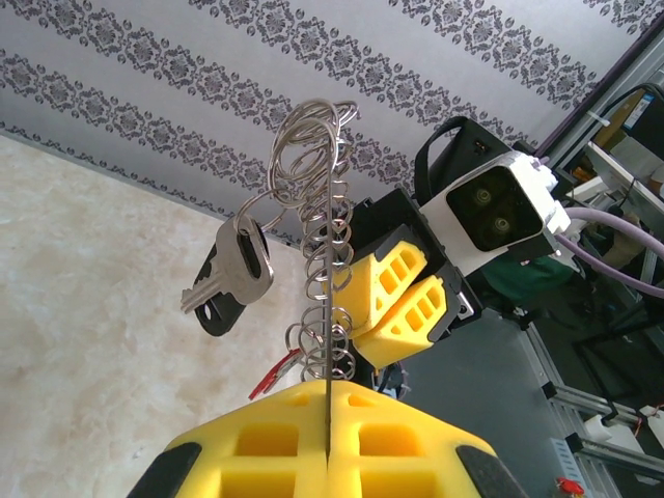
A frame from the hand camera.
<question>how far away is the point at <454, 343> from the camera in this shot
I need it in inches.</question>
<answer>32.4 inches</answer>
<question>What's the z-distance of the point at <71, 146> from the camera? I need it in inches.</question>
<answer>30.1 inches</answer>
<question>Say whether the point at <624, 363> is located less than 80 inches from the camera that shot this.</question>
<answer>no</answer>
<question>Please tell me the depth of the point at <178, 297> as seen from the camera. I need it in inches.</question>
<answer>23.6 inches</answer>
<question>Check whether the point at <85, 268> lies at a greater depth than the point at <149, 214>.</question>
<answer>no</answer>
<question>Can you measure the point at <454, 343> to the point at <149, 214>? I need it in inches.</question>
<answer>24.8 inches</answer>
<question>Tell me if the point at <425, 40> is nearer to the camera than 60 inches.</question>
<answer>yes</answer>
